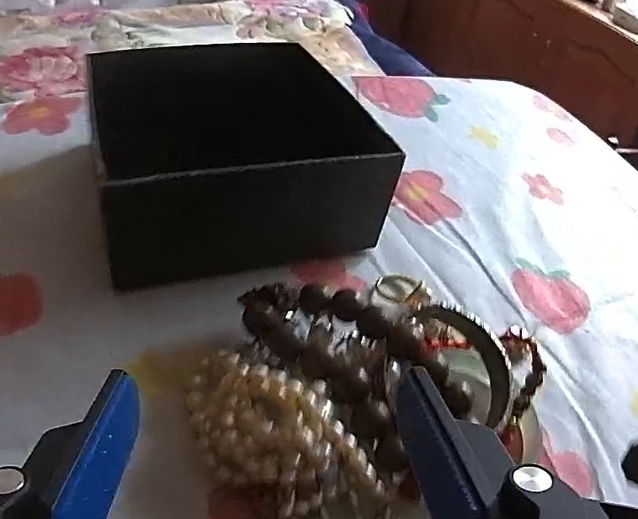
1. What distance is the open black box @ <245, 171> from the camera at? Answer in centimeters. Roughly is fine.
About 19 centimeters
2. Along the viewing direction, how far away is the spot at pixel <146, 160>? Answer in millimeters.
About 273 millimeters
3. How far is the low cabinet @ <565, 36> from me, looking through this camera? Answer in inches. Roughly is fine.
About 51 inches
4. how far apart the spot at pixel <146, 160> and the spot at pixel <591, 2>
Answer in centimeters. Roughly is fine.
About 170 centimeters
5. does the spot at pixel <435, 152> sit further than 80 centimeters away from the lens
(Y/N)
N
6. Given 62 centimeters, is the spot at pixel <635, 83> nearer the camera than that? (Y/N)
N
